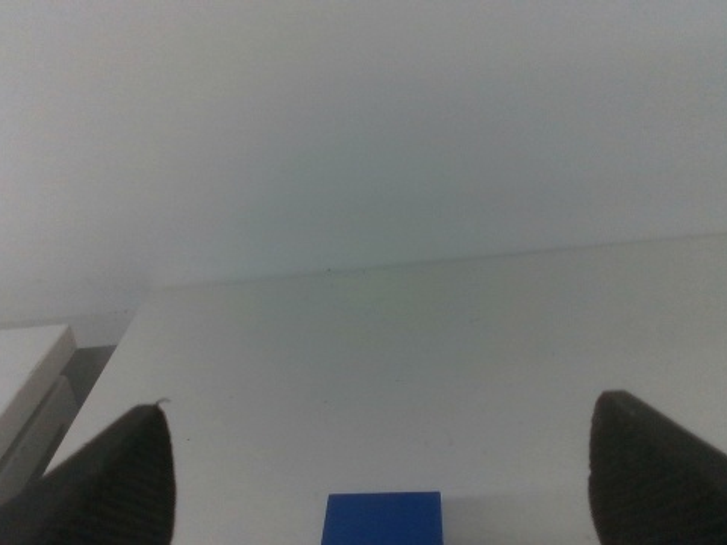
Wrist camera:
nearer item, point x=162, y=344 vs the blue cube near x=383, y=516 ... The blue cube near x=383, y=516
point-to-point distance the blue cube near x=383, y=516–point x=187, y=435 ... 19.8 centimeters
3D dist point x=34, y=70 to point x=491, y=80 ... 37.5 centimeters
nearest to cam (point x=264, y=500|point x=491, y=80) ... Point x=264, y=500
